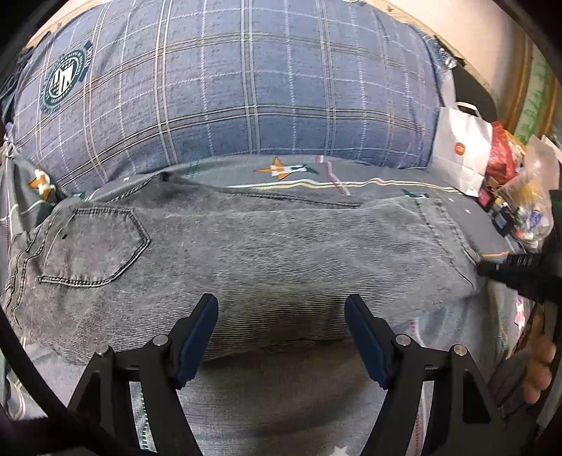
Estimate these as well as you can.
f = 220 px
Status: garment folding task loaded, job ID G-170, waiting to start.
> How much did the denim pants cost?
I can't tell the price of the pants from the photo.
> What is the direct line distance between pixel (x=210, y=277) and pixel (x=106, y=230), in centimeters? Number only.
15.7
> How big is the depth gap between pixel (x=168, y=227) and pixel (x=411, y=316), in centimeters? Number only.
4.5
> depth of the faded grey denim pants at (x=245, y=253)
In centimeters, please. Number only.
19.3
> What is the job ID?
The job ID is G-170.
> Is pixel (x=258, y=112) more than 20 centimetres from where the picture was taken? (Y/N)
Y
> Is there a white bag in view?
Yes, a white bag stands at the right, beside the blue cushion.
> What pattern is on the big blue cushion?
Plaid, with light and dark lines
